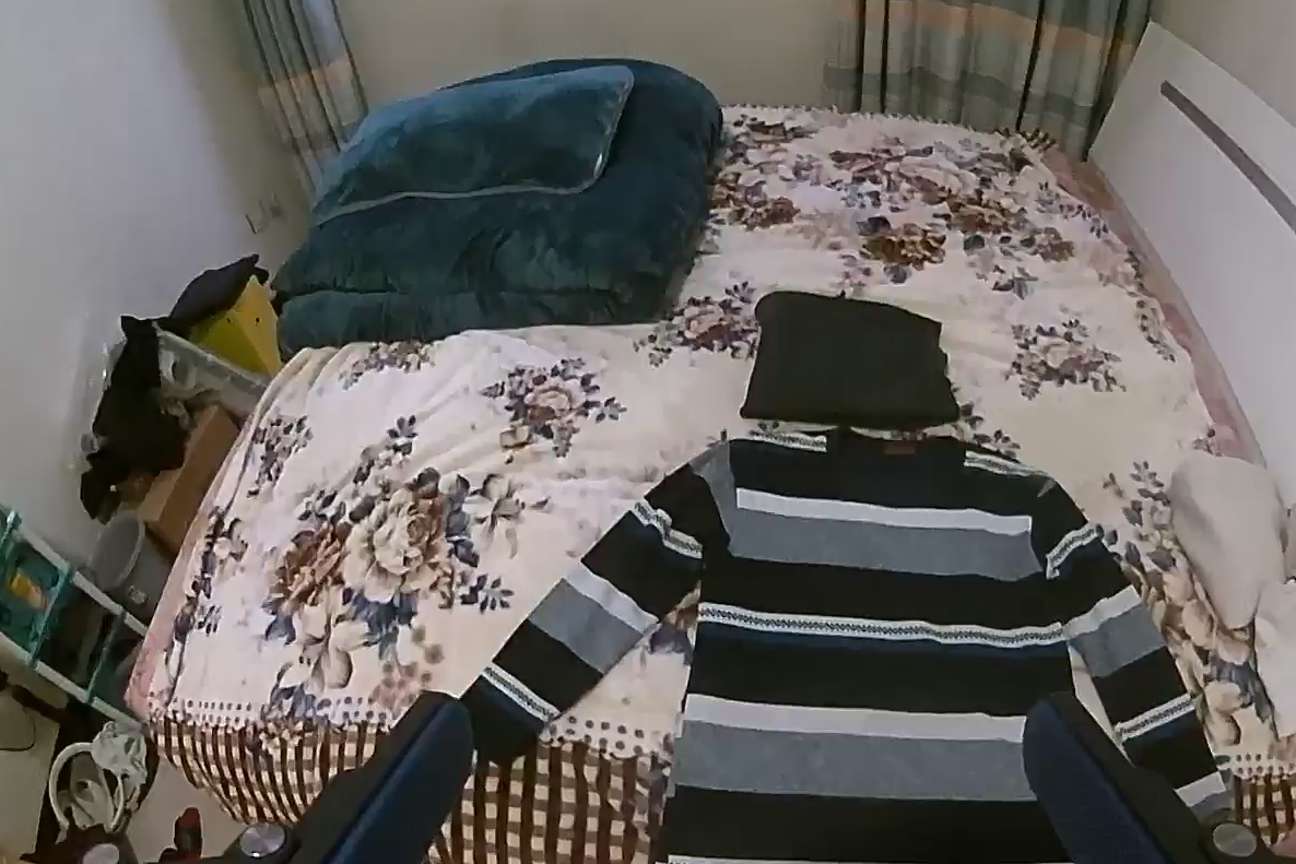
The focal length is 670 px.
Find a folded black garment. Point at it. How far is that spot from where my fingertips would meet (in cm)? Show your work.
Where the fingertips would meet: at (737, 672), depth ≈ 13.1 cm
Folded black garment: at (849, 366), depth ≈ 89.1 cm
Forward = object depth − fingertip depth = 89.1 − 13.1 = 76.0 cm
Right of the fingertips ≈ 15.2 cm
Down from the fingertips ≈ -21.7 cm
Total distance = √(forward² + right² + down²) = √(76.0² + 15.2² + (-21.7)²) = 80.5 cm
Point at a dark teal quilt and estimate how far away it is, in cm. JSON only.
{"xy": [498, 219], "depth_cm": 98.3}
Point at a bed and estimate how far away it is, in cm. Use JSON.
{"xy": [476, 459], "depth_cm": 85.6}
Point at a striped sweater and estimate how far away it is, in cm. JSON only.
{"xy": [871, 666], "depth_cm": 67.2}
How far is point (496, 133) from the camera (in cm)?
102.1
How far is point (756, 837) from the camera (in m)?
0.573
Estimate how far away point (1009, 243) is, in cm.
108.5
